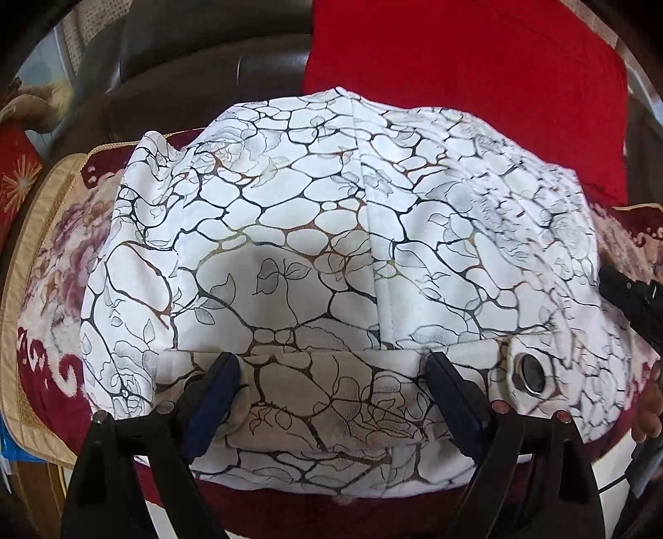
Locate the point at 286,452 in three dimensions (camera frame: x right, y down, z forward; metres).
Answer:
(-0.021, 0.079, 0.101)

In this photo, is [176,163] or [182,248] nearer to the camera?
[182,248]

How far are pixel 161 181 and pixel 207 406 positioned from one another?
0.612 feet

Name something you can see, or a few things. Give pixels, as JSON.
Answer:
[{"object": "garment", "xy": [315, 232]}, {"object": "metal snap", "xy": [533, 379]}, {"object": "floral blanket", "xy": [54, 257]}, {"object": "red cushion", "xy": [456, 58]}]

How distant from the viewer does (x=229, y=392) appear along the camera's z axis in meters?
0.094

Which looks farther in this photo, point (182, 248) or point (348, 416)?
point (182, 248)

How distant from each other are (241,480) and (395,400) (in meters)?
0.090

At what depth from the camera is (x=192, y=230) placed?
0.472ft

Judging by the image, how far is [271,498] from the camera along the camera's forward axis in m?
0.113

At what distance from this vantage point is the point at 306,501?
11.3cm

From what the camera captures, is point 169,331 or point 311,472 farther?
point 169,331

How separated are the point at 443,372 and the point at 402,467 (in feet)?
0.181

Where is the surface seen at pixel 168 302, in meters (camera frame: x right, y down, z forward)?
(-0.094, 0.010, 0.126)

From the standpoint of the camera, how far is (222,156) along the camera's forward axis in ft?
0.542

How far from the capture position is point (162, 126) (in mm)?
319

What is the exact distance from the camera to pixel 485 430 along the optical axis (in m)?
0.061

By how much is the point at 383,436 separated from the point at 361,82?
408 mm

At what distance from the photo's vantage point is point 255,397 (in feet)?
0.356
